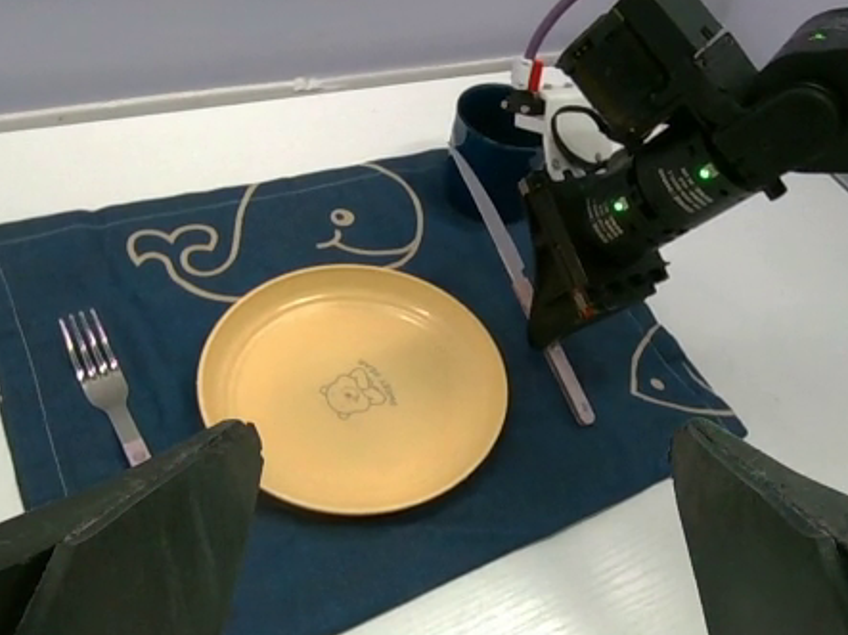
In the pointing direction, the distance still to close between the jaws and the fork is 0.206 meters.
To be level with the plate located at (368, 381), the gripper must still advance 0.222 meters.
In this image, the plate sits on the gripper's left.
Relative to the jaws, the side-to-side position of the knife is 0.008 meters to the right.
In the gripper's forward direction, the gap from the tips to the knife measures 0.343 meters.
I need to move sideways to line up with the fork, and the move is 0.247 meters to the left.
